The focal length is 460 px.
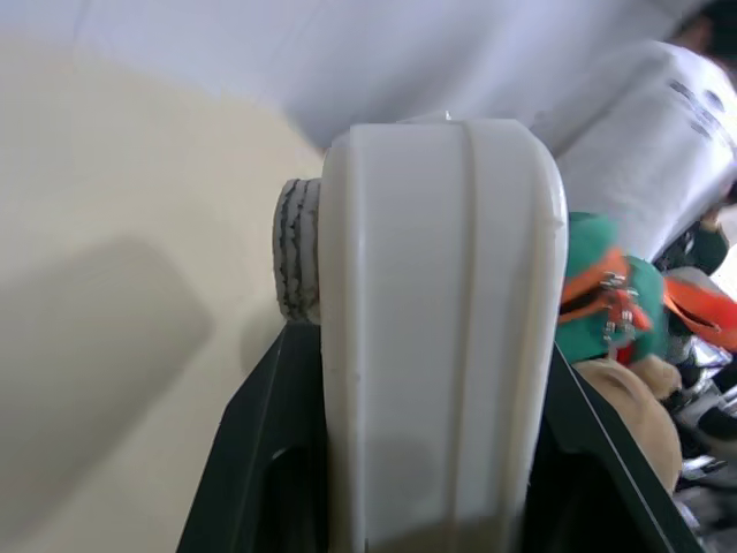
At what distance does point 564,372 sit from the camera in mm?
69

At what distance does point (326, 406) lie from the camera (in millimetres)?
60

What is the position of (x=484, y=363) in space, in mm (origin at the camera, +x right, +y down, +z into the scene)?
(15, 11, 58)

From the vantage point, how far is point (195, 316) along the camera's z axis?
0.873ft

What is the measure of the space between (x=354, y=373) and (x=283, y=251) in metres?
0.021

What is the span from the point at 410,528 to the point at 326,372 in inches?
0.93

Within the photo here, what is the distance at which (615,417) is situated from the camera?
0.062 metres

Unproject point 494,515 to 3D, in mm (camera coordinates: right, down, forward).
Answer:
(17, 32, 60)

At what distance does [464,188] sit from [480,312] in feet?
0.053

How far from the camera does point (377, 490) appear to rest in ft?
0.193

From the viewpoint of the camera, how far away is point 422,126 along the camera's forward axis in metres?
0.065

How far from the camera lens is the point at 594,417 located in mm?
61

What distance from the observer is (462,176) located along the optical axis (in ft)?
0.195

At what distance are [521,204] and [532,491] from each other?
0.039m

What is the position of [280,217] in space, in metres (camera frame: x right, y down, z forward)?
(-0.013, -0.009, 0.067)

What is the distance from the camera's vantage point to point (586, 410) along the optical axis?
0.062 metres
